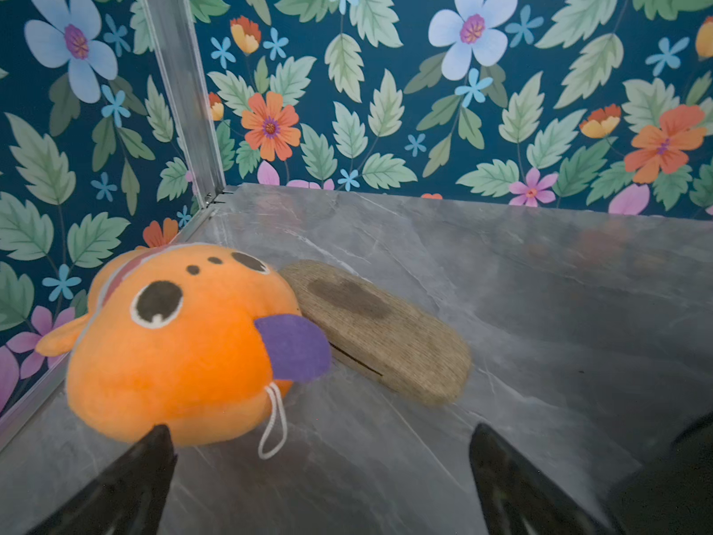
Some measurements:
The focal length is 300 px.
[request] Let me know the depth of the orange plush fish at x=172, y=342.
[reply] 0.120 meters.
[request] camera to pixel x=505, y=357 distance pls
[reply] 0.245 meters.
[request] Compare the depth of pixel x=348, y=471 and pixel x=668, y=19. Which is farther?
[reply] Pixel x=668, y=19.
